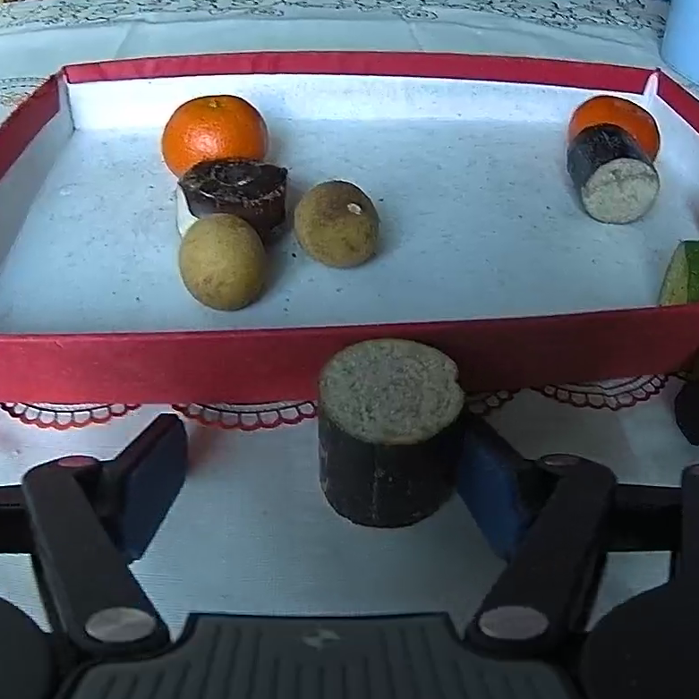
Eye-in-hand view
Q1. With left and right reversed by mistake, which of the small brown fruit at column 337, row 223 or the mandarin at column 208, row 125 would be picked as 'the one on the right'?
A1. The mandarin

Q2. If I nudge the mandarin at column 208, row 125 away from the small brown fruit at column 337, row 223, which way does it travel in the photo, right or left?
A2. Left

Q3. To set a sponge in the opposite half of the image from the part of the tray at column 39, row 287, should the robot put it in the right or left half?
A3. Right

